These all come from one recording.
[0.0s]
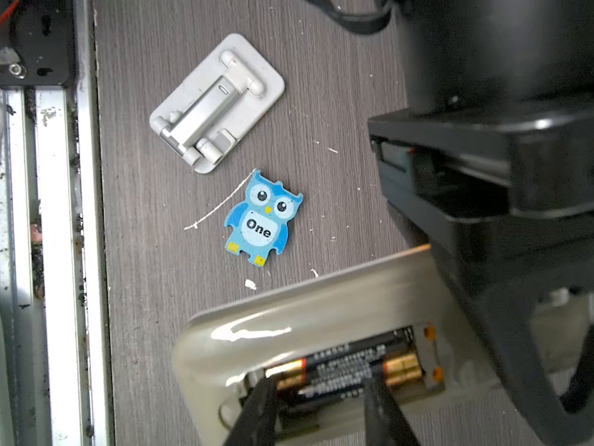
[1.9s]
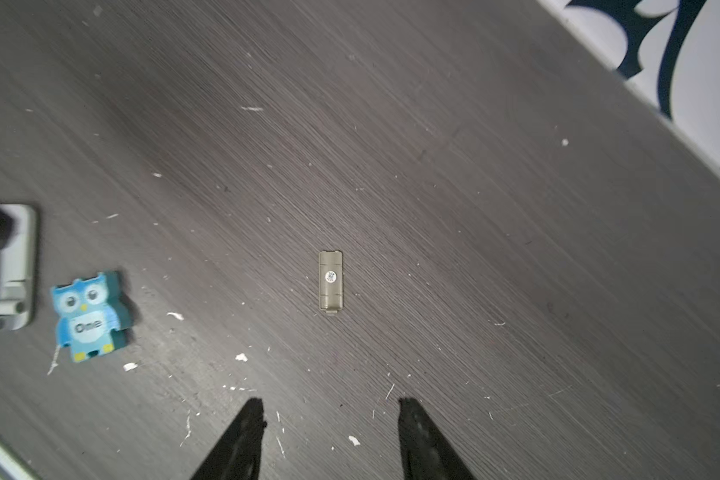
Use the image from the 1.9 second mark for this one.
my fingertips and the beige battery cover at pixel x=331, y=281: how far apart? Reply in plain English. 20.6 cm away.
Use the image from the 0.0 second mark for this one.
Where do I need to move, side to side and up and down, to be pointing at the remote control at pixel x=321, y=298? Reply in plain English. Jog 0.1 cm right and 2.0 cm up.
